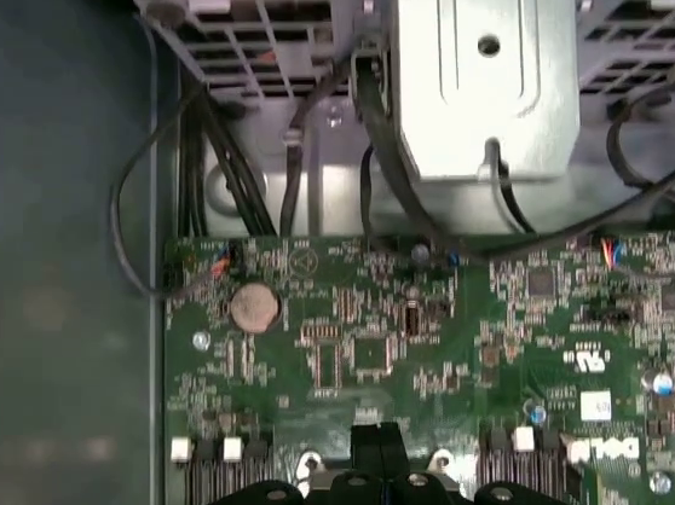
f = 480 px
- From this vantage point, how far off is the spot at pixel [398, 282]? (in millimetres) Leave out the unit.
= 206
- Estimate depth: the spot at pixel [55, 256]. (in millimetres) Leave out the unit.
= 139
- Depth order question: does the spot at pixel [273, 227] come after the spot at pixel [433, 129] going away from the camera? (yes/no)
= yes
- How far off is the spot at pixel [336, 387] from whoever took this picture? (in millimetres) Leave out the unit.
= 205
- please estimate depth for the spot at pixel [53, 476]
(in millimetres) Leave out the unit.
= 136
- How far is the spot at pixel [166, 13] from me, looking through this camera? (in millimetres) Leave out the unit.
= 141
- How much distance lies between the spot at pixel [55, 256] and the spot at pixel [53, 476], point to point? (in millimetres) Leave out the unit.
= 62
